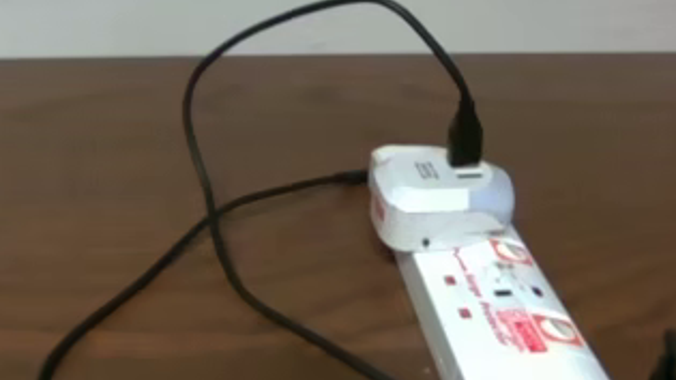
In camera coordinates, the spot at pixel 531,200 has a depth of 45.1 centimetres.
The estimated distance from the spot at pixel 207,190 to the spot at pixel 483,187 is 17.2 centimetres.
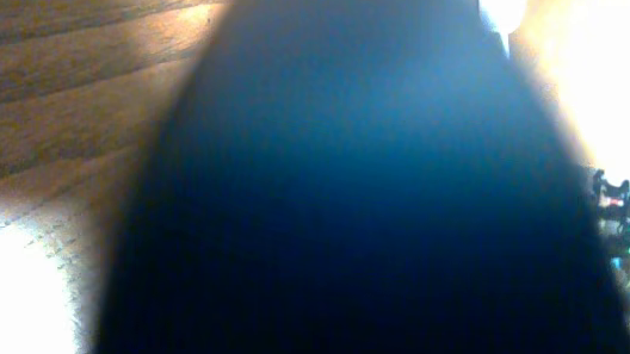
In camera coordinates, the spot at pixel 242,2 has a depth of 14.1 centimetres.
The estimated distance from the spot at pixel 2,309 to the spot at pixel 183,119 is 7.2 centimetres.
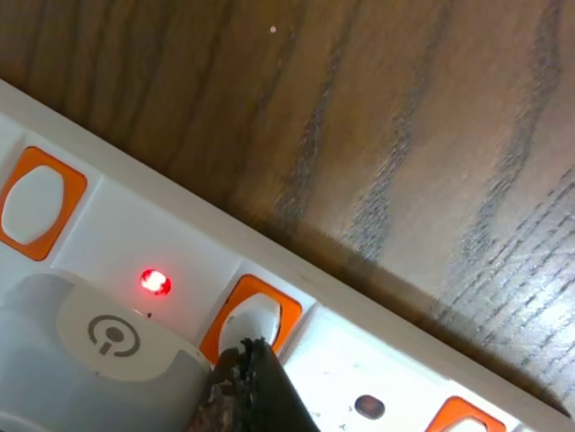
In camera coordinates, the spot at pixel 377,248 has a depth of 11.5 centimetres.
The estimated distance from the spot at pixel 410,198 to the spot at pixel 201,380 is 6.4 centimetres.
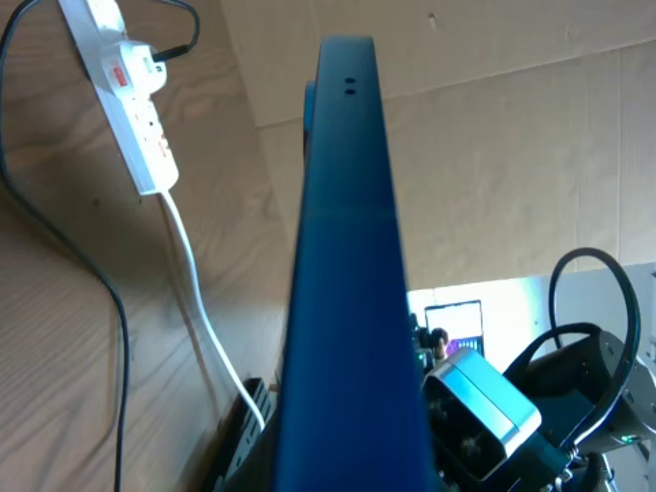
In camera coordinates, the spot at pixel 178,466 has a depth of 48.3 centimetres.
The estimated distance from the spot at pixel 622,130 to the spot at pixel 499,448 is 77.4 centimetres.
